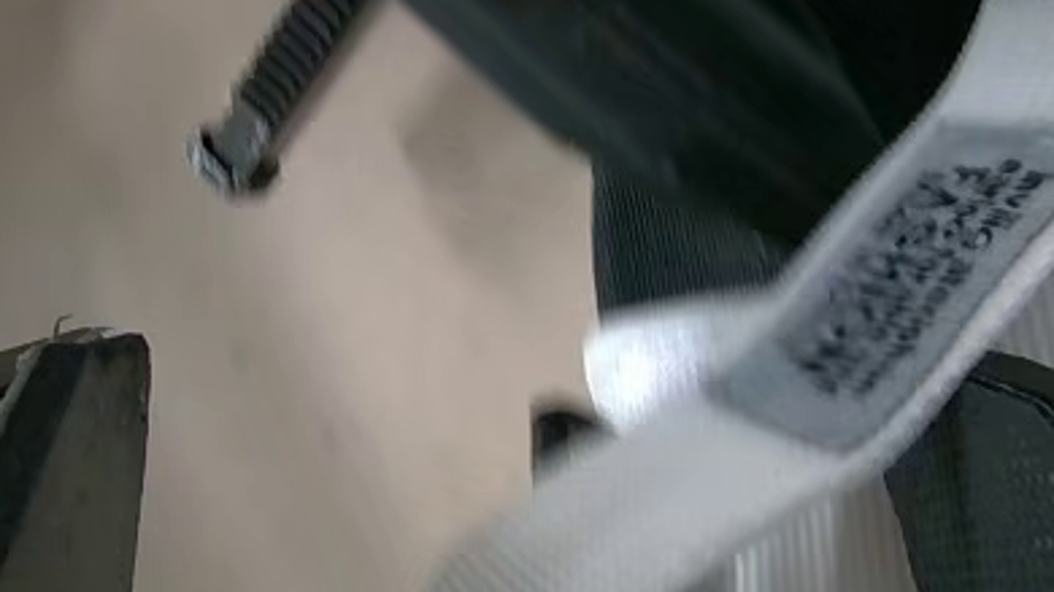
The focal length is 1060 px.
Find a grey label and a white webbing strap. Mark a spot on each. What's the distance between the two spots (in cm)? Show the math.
Grey label: pixel (844, 358), depth ≈ 8.6 cm
White webbing strap: pixel (912, 279), depth ≈ 8.5 cm
Offset across the image ≈ 0.8 cm
Depth offset = 8.6 - 8.5 = 0.1 cm
Total distance = sqrt(offset across the image^2 + depth offset^2) = sqrt(0.8^2 + 0.1^2) = 0.8 cm
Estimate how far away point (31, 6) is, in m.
0.25
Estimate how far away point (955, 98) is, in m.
0.09
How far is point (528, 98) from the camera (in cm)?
11.8
